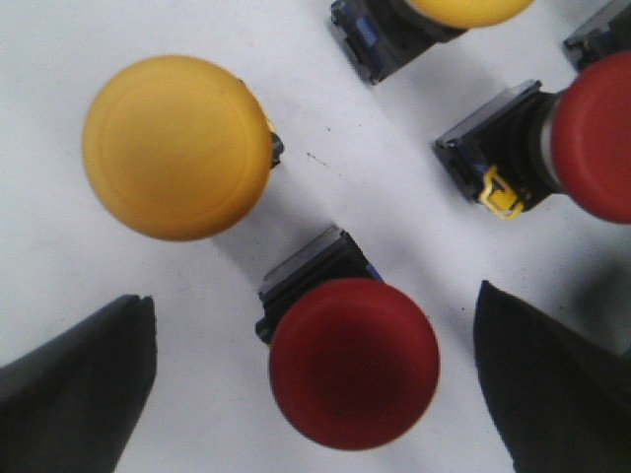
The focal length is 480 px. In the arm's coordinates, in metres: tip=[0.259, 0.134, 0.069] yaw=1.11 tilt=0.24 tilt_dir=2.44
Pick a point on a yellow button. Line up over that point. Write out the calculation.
Yellow button: at (178, 135)
Going straight down, the gripper lands at: (314, 354)
Gap right in the picture ≈ -0.030 m
Gap up in the picture ≈ 0.050 m
Picture right, in the arm's axes = (cos(yaw), sin(yaw)) = (cos(1.11), sin(1.11)) = (0.445, 0.896)
Picture up, in the arm's axes = (-sin(yaw), cos(yaw)) = (-0.896, 0.445)
Move = gap right × picture right + gap up × picture up = -0.030 × (0.445, 0.896) + 0.050 × (-0.896, 0.445) = (-0.058, -0.005) m
Target = tip + move = (0.259, 0.134) + (-0.058, -0.005) = (0.201, 0.129) m
Distance to move = √((-0.058)² + (-0.005)²) = 0.058 m
Already lined up (within 0.02 m)? 0.058 ≥ 0.02, so no
